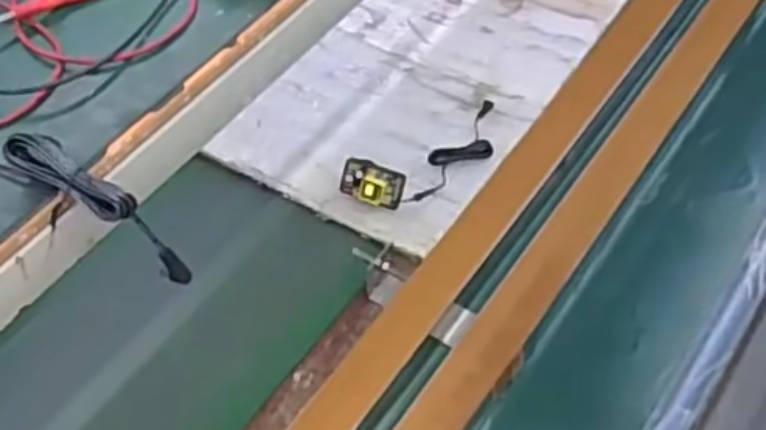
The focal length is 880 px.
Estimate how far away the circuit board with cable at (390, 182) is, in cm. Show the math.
Edges: (341, 172), (493, 108)
Actual size ~ 19.2 cm
Apparent size = sqrt((493 - 341)**2 + (172 - 108)**2) = 165 px
Depth = focal length * actual size / apparent size = 880 * 19.2 / 165 = 102.4 cm
